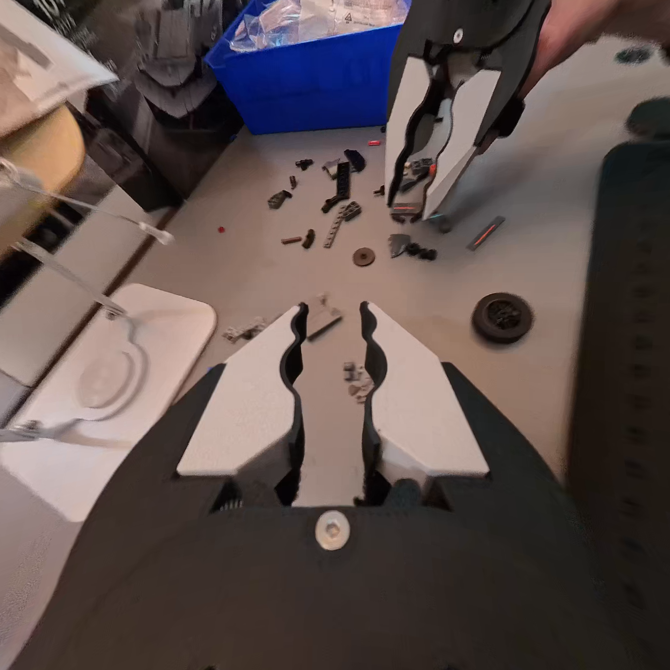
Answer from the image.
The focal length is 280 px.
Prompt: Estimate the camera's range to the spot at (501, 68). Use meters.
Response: Its depth is about 0.183 m.

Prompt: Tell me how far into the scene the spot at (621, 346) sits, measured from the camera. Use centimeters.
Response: Depth: 19.8 cm.

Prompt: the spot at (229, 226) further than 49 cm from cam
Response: no

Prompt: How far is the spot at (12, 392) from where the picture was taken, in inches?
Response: 13.0 in.

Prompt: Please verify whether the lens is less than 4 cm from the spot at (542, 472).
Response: no

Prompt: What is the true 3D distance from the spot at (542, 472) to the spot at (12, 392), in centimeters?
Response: About 50.2 cm.

